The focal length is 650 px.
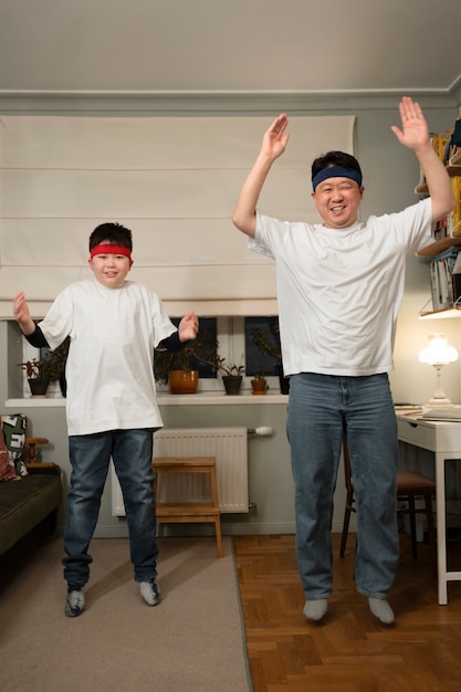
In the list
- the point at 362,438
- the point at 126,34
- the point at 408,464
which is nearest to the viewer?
the point at 362,438

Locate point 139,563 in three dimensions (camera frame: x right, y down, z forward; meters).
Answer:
(-0.35, 0.85, 2.52)

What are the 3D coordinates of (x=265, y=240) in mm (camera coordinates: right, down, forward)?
(125, -374, 2291)

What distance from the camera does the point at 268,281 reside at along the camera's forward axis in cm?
362

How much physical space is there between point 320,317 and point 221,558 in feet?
4.91

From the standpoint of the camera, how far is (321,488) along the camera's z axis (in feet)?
7.37

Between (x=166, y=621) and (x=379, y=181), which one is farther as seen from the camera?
(x=379, y=181)

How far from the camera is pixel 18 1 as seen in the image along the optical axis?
2.82 m

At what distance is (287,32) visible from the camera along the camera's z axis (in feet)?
10.1

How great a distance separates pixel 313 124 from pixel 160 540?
2464 mm

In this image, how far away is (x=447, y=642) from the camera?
6.88ft

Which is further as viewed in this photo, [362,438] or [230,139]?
[230,139]

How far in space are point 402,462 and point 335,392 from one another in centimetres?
161

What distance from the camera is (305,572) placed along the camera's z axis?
2271 mm

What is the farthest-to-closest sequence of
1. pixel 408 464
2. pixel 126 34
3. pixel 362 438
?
pixel 408 464, pixel 126 34, pixel 362 438

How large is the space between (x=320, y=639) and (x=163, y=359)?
1959 mm

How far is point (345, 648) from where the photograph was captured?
206 centimetres

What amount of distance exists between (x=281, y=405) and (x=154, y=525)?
51.5 inches

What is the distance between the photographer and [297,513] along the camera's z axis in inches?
90.1

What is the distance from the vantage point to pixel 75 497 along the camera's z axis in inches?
95.8

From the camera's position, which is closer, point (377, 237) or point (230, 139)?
point (377, 237)

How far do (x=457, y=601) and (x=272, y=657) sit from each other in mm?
868

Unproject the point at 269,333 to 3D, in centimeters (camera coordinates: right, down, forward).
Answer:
(23, -8, 386)
